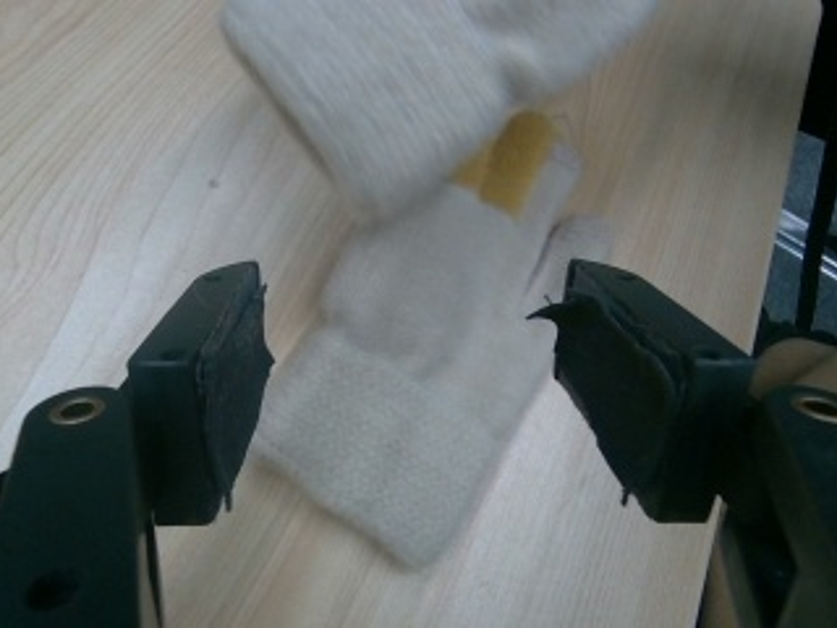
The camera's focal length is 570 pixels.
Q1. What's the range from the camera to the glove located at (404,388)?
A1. ~19.3 centimeters

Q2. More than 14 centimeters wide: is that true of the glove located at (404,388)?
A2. no

